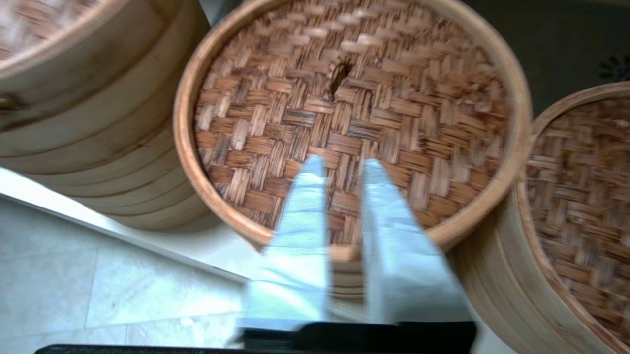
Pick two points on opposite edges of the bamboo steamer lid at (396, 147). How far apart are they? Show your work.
True size ≈ 24.0 cm
Edge pixels: (177, 147), (520, 147)
Apparent size = 520 - 177 = 343 px
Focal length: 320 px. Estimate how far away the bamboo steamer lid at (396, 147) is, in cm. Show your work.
Depth = focal length * true size / apparent size = 320 * 24.0 / 343 = 22.4 cm
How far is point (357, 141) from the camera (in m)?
0.229
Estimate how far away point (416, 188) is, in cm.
21.5
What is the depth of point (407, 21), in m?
0.271
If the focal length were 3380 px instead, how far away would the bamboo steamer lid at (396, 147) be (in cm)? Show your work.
Depth = focal length * true size / apparent size = 3380 * 24.0 / 343 = 236.5 cm
